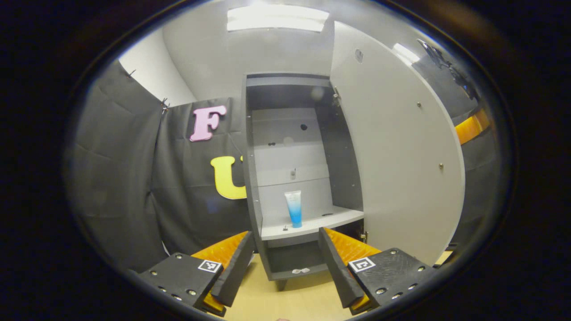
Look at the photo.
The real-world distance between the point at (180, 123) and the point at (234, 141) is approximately 0.555 metres.
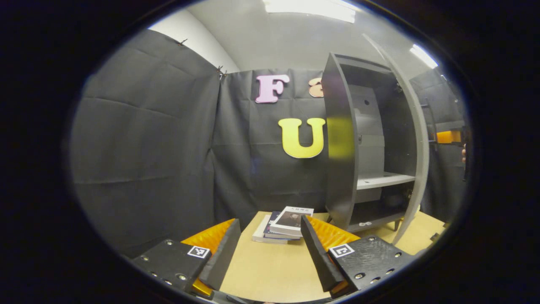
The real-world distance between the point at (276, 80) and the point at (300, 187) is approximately 0.391 metres.
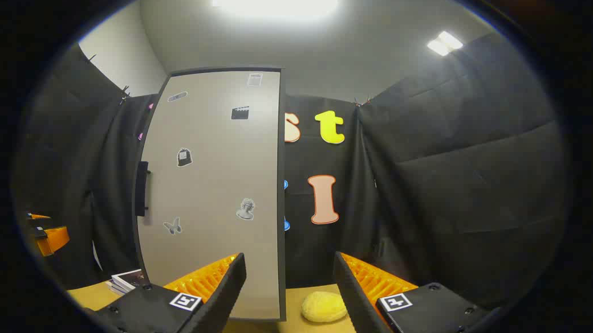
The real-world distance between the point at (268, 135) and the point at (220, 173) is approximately 0.155 metres.
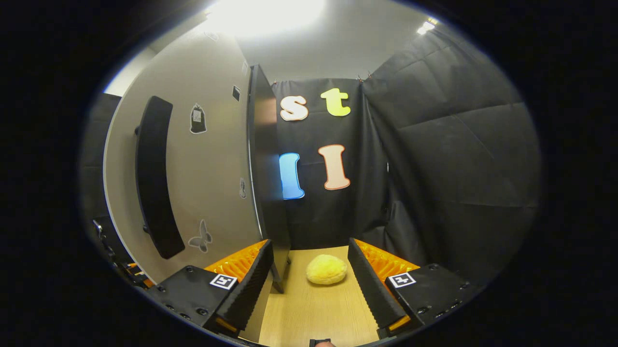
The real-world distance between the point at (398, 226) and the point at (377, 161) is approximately 0.484 metres.
